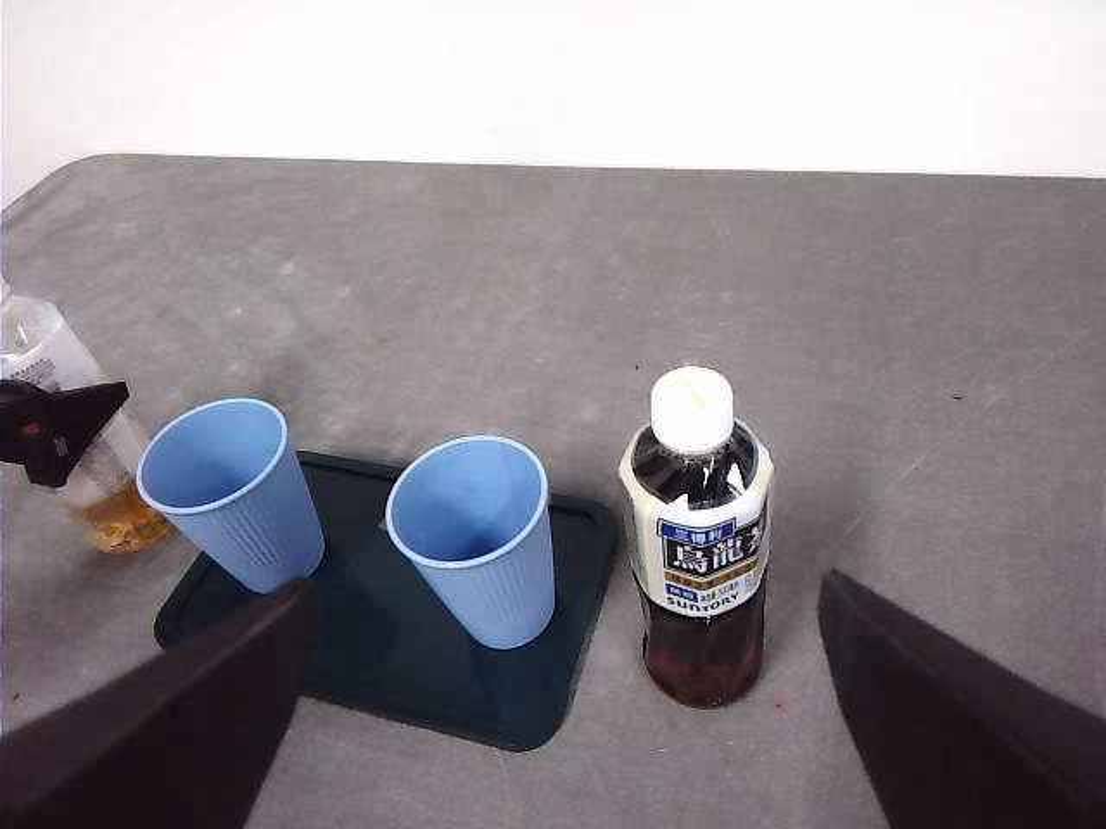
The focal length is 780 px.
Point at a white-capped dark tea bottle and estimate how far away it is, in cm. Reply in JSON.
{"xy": [695, 544], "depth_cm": 30.4}
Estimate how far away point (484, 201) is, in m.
0.79
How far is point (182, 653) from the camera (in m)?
0.10
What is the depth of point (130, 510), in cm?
50.7
